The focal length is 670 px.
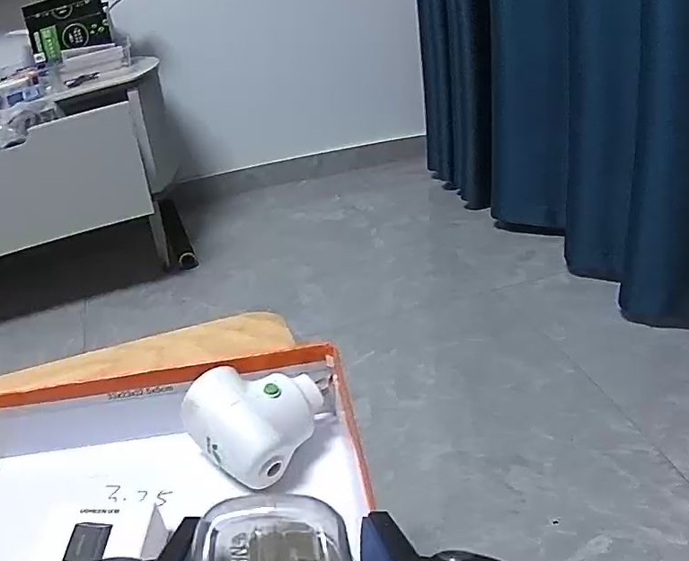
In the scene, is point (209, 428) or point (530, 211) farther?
point (530, 211)

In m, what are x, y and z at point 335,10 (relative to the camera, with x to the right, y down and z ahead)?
(-0.011, -0.700, 1.640)

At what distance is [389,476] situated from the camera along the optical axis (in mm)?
870

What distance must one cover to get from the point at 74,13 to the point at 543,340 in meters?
1.218

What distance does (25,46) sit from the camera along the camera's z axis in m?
1.452

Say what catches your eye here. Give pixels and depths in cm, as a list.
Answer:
- small white box (107, 536): 28.4 cm

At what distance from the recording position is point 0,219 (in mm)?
1163

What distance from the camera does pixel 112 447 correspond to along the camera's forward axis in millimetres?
379

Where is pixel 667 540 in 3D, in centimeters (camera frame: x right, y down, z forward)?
(41.1, 30.6, 72.1)

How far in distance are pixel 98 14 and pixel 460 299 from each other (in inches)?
40.14

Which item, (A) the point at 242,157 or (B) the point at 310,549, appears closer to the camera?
(B) the point at 310,549

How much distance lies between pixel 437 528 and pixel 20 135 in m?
1.012

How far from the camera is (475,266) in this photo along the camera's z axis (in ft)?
4.441

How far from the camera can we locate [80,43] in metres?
1.409

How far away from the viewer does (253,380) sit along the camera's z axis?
376 millimetres

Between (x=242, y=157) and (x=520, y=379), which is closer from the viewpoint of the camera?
(x=520, y=379)

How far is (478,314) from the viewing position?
1.200 metres

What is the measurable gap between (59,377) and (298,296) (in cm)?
86.1
